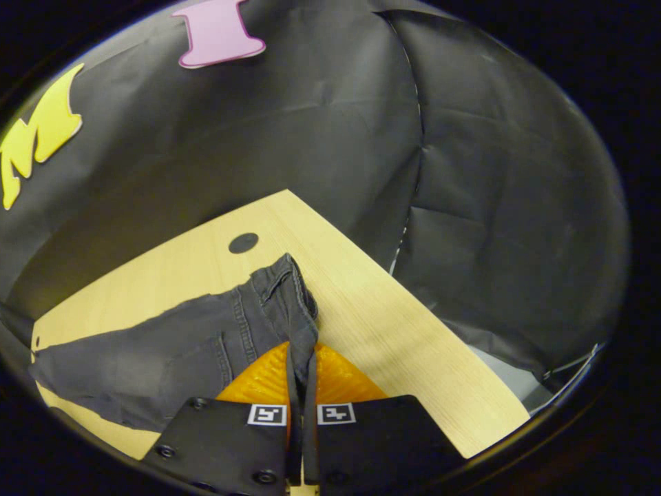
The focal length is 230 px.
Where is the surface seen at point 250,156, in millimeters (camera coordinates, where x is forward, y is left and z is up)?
(389, 152, 211)

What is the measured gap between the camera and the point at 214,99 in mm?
268

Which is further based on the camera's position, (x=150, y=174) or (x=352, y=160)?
(x=352, y=160)

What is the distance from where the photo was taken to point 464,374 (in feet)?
0.451

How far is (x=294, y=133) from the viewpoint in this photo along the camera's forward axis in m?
0.405

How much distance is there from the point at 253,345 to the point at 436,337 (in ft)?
0.558

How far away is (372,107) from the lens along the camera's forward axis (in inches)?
16.35

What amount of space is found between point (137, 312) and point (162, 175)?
10.97 inches

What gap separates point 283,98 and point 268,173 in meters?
0.193

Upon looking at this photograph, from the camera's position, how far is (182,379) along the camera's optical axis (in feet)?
0.477

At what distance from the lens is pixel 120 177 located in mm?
240

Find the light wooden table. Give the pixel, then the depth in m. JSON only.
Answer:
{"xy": [381, 317], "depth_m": 0.204}

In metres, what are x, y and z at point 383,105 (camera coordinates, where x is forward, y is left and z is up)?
(0.418, -0.143, 0.385)

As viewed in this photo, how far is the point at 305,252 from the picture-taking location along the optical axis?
29.9cm

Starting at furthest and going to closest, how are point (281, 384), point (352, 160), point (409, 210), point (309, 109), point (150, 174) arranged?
point (409, 210), point (352, 160), point (309, 109), point (150, 174), point (281, 384)

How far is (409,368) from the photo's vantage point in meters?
0.155

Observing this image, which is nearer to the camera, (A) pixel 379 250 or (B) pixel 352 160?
(B) pixel 352 160

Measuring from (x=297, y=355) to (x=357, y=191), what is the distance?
48.4 centimetres
